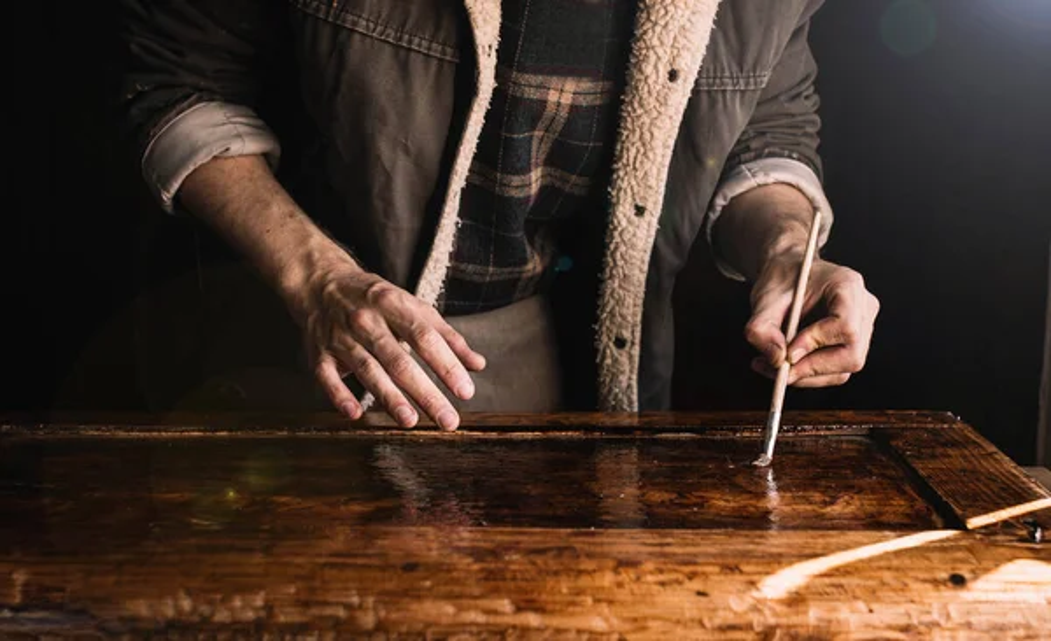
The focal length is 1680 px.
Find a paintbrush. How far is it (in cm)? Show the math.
Location: (789, 337)
Edges: (762, 466), (818, 211)
Size in pixels = √((818 − 762)² + (466 − 211)²) = 261 px
True size ≈ 19.0 cm
Distance = focal length × true size ÷ size in pixels = 1680 × 19.0 ÷ 261 = 122.3 cm
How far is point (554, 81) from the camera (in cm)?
137.8
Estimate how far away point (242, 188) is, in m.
1.35
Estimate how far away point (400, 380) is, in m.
1.19
